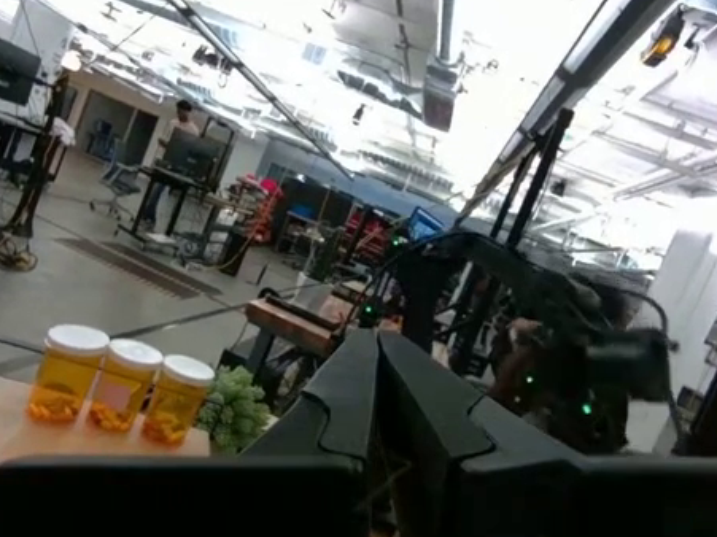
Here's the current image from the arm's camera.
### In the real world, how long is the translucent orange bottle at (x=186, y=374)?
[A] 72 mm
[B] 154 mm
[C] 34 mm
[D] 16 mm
A

